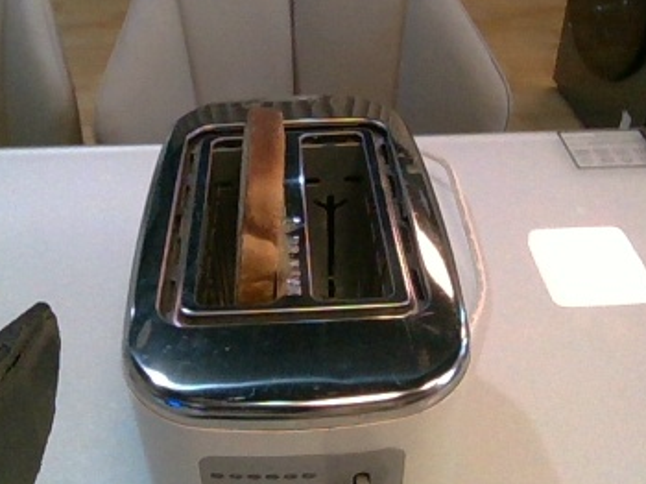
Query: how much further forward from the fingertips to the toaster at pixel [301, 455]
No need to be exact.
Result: approx. 12 centimetres
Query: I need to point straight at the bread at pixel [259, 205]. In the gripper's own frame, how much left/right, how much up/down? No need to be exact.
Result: 3 centimetres to the left; 12 centimetres down
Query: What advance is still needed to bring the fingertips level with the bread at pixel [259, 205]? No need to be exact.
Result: approx. 21 centimetres
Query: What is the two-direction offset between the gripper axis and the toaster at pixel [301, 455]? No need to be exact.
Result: 1 centimetre to the left, 17 centimetres down
